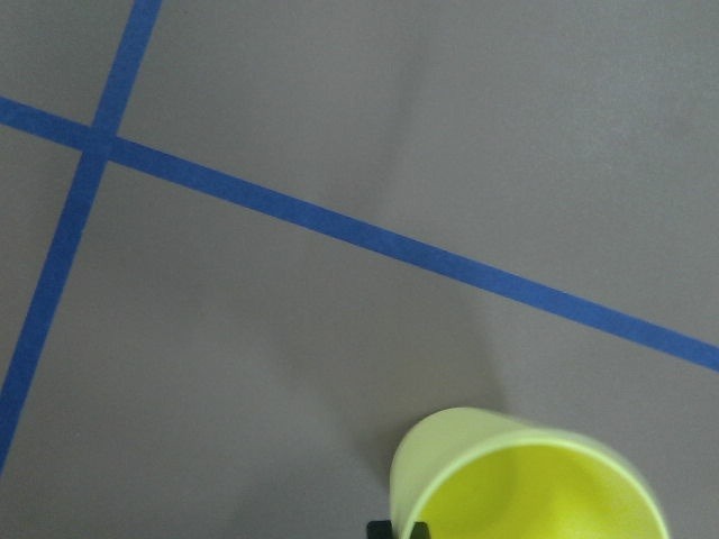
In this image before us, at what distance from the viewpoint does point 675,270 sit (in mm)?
222

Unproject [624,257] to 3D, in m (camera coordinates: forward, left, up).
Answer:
(0.220, -0.111, 0.006)

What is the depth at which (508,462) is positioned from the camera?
211 millimetres

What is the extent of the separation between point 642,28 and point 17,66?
0.822ft

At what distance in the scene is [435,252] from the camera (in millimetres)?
213

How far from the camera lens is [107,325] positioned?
0.671ft

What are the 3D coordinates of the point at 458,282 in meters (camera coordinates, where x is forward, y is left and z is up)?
(0.215, -0.041, -0.004)

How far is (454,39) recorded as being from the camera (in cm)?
21.1

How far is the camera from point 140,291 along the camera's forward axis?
0.205 metres

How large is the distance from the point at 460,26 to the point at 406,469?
0.574 feet

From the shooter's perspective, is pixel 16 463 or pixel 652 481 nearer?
pixel 16 463

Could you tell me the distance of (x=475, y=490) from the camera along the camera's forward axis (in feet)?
0.696

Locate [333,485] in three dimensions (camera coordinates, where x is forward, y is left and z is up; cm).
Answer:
(21.4, 1.1, -8.7)

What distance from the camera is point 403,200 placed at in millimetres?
212

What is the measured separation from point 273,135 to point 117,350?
0.105 metres

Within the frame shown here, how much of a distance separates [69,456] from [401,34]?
21.3cm

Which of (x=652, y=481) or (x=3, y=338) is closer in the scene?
(x=3, y=338)

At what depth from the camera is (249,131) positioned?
206 millimetres

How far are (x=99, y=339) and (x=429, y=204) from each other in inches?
5.57

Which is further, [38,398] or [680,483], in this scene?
[680,483]

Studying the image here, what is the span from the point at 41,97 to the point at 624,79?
234 millimetres
